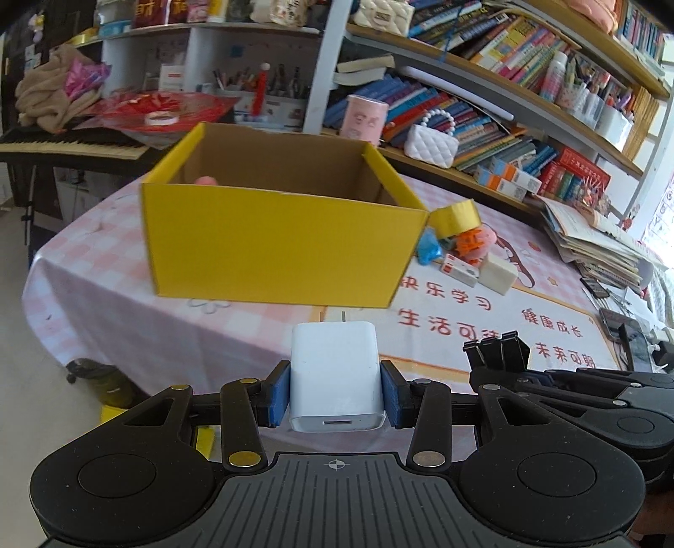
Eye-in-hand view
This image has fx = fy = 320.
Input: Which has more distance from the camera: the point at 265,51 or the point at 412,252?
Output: the point at 265,51
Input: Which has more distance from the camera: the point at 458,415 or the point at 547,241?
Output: the point at 547,241
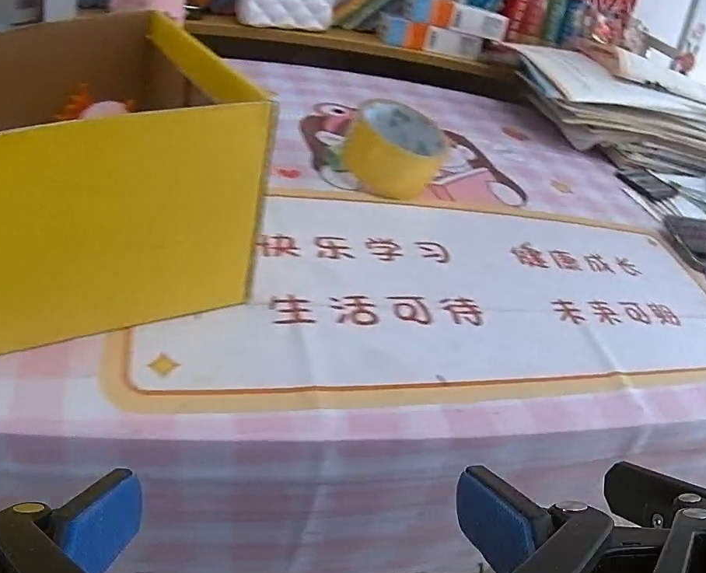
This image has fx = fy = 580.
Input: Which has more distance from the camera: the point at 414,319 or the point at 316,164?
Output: the point at 316,164
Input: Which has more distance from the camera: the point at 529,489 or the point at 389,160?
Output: the point at 389,160
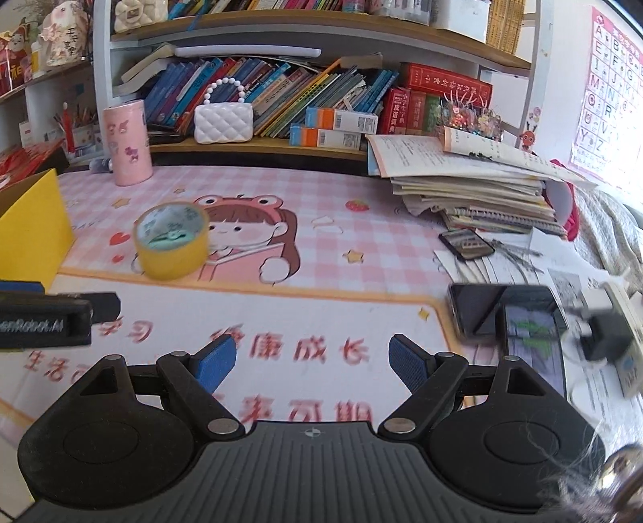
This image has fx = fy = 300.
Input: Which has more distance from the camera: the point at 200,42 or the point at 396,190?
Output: the point at 200,42
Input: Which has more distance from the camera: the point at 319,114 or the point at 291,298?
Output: the point at 319,114
